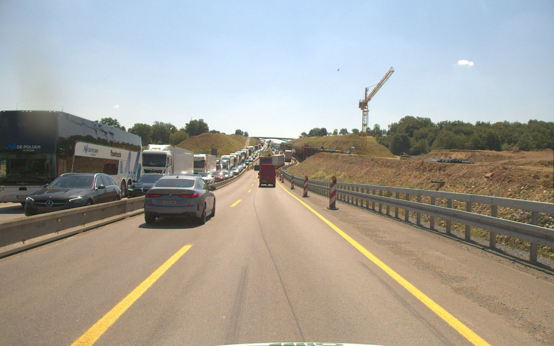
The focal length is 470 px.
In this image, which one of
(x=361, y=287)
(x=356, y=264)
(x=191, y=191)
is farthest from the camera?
(x=191, y=191)

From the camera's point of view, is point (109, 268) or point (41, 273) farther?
point (109, 268)

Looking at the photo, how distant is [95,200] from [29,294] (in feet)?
32.6

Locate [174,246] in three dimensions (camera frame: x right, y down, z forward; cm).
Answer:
(-230, 157, 999)

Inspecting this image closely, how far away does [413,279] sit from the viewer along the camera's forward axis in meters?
7.05

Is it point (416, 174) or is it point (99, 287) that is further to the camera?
point (416, 174)

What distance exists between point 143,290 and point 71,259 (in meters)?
2.97

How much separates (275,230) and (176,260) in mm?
4868

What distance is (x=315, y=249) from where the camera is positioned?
976 centimetres

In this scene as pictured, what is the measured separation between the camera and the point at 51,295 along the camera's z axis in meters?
5.86

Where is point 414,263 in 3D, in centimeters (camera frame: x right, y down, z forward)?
(240, 161, 845)

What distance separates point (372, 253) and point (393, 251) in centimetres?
60

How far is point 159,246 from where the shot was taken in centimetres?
977

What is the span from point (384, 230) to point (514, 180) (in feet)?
46.1

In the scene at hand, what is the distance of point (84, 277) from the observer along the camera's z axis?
6880 mm

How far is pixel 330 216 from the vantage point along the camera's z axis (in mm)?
18033

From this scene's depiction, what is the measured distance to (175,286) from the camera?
6.27 metres

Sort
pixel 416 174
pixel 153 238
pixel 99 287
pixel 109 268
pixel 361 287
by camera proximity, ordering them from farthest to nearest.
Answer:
pixel 416 174 > pixel 153 238 > pixel 109 268 > pixel 361 287 > pixel 99 287

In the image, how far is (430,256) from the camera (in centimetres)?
927

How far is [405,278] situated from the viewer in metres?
7.03

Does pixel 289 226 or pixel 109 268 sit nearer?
pixel 109 268

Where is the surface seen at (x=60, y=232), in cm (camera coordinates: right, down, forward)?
(-490, 133, 1033)

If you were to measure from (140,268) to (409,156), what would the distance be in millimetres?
49338
